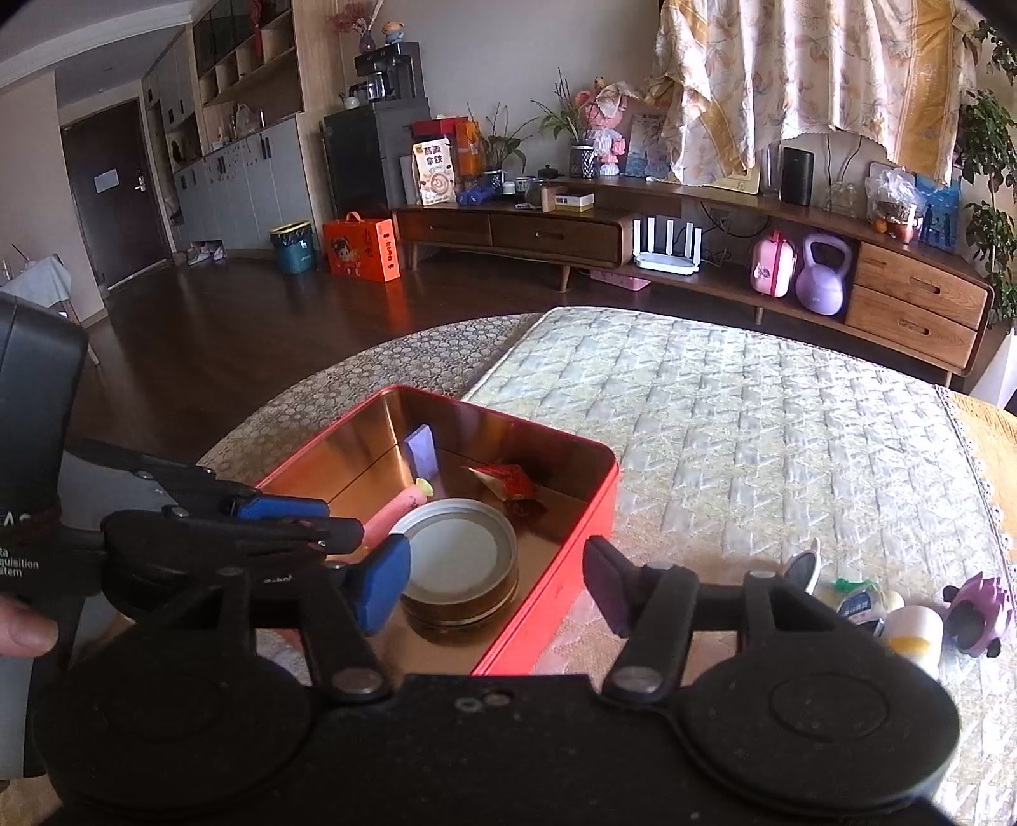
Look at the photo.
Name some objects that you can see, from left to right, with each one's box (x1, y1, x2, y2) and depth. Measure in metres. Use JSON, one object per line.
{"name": "red metal box", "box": [259, 386, 619, 678], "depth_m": 0.343}
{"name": "orange gift box", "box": [323, 212, 400, 281], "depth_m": 2.176}
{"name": "round metal tin", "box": [392, 499, 518, 626], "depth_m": 0.254}
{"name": "purple eraser", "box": [404, 424, 438, 479], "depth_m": 0.324}
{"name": "red snack packet", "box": [467, 464, 535, 502], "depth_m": 0.305}
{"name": "pink case", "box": [590, 269, 651, 292], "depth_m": 1.825}
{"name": "white wifi router", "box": [633, 217, 702, 276], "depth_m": 1.574}
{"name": "pink case", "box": [751, 231, 798, 298], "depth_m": 1.293}
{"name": "black speaker", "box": [780, 147, 814, 207], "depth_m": 1.218}
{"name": "purple kettlebell", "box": [795, 233, 854, 316], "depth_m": 1.224}

